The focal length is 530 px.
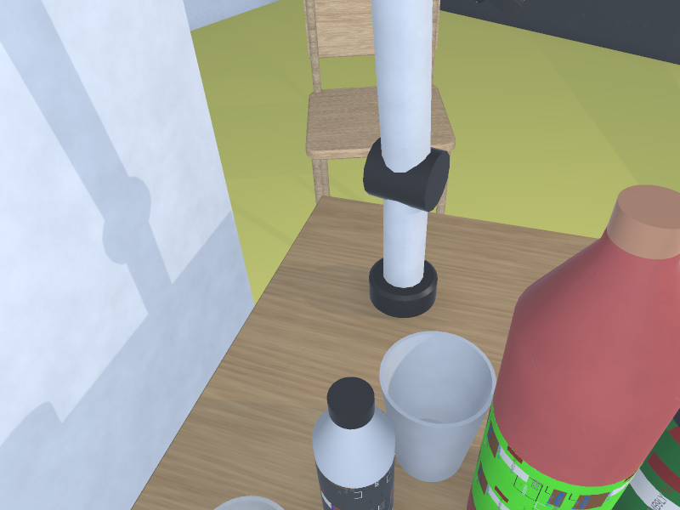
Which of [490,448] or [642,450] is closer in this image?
[642,450]

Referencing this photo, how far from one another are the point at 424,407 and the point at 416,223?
6.77 inches

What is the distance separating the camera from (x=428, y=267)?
1.953 feet

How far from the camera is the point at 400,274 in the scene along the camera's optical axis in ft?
1.843

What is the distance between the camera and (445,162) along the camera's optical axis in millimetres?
493

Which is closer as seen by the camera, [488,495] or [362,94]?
[488,495]

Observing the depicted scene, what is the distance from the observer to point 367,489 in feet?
1.175

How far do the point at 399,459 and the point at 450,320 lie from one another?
0.179 metres

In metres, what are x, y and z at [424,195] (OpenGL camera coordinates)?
(0.075, 0.053, -0.470)

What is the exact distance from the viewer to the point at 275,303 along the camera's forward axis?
61.4 centimetres

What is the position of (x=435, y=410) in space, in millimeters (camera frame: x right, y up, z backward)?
(87, -141, -482)

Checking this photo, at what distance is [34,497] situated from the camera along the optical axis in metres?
0.568

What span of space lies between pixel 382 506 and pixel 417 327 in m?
0.222

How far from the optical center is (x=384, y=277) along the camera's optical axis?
0.585 meters

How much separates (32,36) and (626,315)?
509mm

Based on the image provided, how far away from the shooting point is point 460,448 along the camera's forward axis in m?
0.404

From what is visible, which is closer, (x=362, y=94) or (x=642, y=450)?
(x=642, y=450)

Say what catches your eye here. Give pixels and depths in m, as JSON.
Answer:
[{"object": "bottle", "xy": [354, 450], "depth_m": 0.339}, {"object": "cup", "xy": [438, 395], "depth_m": 0.470}]
